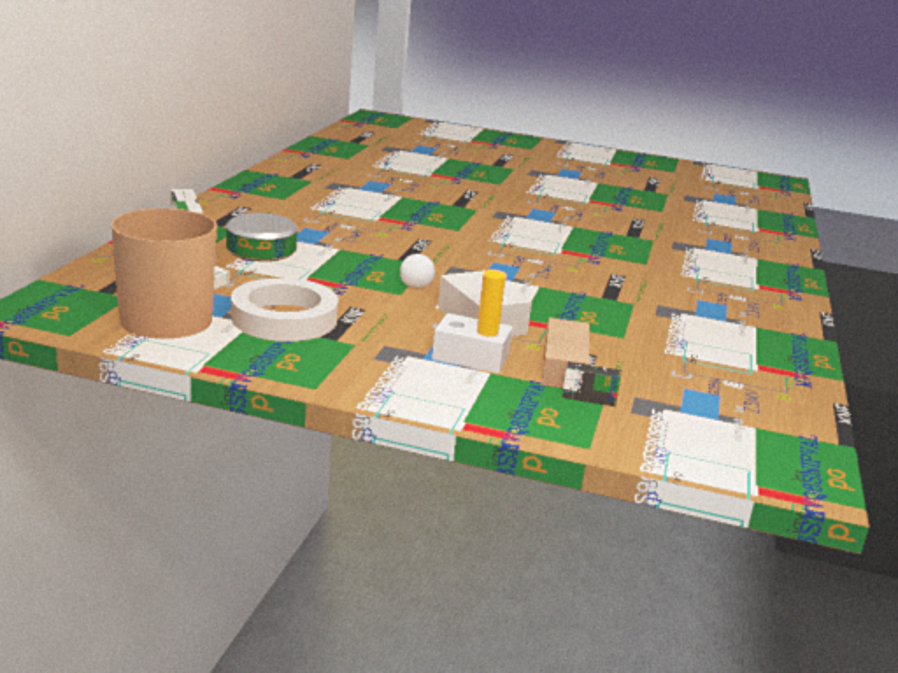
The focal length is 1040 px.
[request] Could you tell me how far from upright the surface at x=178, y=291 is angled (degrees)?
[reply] 3°
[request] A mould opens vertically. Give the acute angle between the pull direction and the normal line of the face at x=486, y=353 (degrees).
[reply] 90°
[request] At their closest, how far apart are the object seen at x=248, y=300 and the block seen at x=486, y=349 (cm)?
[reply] 11 centimeters
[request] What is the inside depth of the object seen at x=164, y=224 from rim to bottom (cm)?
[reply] 10 centimeters
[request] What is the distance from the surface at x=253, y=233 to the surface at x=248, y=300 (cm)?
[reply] 18 centimeters
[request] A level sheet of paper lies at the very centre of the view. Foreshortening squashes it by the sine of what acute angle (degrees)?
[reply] 24°
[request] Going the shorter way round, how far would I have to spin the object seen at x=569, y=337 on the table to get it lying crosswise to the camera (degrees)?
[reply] 83°
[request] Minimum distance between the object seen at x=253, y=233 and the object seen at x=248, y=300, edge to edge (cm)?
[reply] 11 centimeters
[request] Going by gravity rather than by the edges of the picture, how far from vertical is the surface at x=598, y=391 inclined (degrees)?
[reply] 0°
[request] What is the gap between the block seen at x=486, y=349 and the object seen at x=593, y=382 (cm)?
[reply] 7 centimeters
